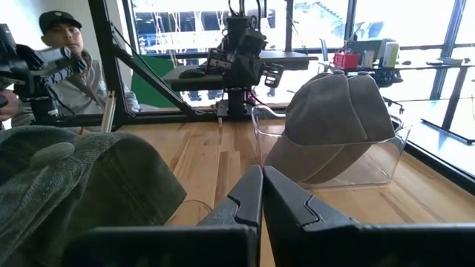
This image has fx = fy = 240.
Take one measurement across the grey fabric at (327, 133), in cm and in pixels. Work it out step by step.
True size ≈ 14.8 cm
Endpoints: (298, 91), (349, 165)
Size in pixels = √((349 - 298)² + (165 - 91)²) = 90 px
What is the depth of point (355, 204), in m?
0.362
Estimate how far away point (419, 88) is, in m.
3.356
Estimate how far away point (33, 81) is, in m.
0.696
